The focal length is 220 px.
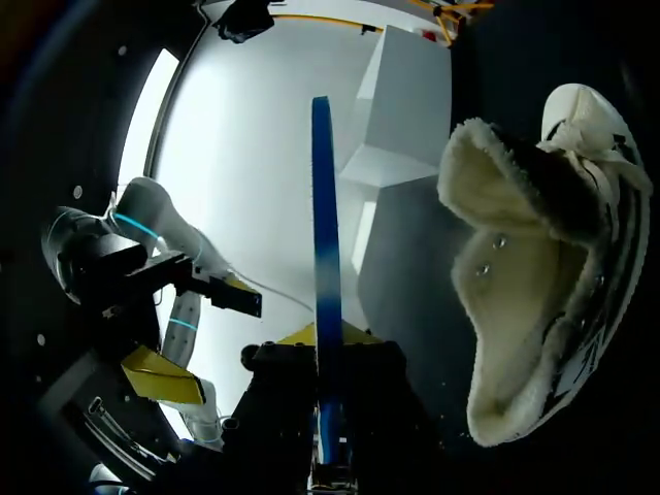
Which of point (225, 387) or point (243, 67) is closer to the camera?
point (243, 67)

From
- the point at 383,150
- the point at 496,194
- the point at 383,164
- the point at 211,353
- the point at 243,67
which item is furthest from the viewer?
the point at 211,353

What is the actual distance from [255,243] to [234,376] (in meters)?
1.41

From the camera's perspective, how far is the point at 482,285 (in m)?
0.10

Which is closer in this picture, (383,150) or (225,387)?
(383,150)

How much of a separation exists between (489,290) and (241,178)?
1.67m

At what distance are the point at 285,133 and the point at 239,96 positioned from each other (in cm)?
54.9

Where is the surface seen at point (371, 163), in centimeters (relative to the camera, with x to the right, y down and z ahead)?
(7.9, -15.3, 39.0)

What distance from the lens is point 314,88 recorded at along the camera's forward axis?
4.465 feet

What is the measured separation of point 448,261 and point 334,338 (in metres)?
0.24

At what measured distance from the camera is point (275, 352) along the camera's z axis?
3.11 inches

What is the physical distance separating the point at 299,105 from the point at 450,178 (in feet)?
5.49

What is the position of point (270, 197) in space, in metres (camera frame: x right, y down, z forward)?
(-0.436, -0.342, 1.536)

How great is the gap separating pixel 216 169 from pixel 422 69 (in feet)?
5.33

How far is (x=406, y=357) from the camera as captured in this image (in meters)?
0.31

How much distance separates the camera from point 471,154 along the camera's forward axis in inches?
2.73

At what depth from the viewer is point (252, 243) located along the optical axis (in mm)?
1602

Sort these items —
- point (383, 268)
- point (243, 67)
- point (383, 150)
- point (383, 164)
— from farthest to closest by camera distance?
point (243, 67) > point (383, 268) > point (383, 164) > point (383, 150)

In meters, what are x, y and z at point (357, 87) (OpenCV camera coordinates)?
(0.212, -1.219, 1.366)

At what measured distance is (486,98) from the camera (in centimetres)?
18.7

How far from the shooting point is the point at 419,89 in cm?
27.2

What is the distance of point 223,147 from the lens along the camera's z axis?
56.48 inches

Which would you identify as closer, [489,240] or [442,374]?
[489,240]
